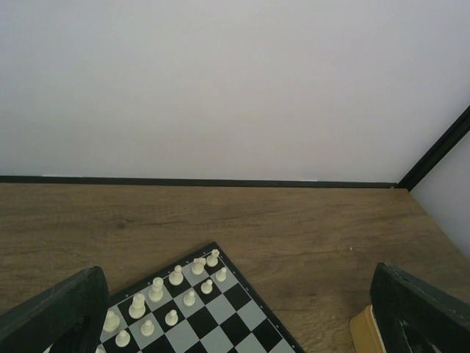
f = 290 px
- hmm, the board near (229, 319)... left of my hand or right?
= left
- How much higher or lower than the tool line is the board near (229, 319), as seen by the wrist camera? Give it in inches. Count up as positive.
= -10.4
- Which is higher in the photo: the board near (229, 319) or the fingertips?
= the fingertips
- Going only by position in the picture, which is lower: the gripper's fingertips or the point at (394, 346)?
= the point at (394, 346)
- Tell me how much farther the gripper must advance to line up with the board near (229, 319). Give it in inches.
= 7.9
